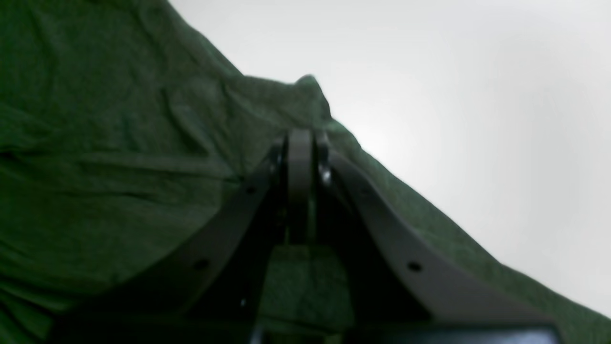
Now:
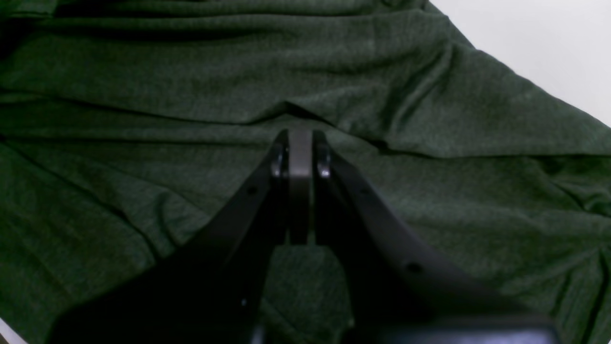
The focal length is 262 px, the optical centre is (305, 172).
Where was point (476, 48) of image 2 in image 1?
[444, 215]
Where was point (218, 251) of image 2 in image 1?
on the gripper
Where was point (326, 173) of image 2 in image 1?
on the gripper
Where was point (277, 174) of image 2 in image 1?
on the gripper
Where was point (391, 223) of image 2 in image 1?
on the gripper
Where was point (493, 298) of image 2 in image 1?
on the gripper
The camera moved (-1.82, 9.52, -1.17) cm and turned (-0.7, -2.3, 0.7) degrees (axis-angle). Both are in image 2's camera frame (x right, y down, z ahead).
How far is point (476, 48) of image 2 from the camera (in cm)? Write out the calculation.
In image 1: (444, 215)
Lens distortion: small
Without the rotation = (444, 215) rotated by (0.7, 2.3, -0.7) degrees = (458, 211)
Parallax in y = 211 - 48 = 163 px
Pixels from centre = 211 - 172 = 39 px
Depth = (focal length × move down - pixels from centre × move ahead) / parallax = (262 × 9.52 - 39 × (-1.17)) / 163 = (2494.24 - (-45.63)) / 163 = 2539.87 / 163 = 15.6 cm
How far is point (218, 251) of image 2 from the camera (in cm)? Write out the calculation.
In image 1: it moves with the camera, so can't triangulate
Depth ≈ 6.0 cm
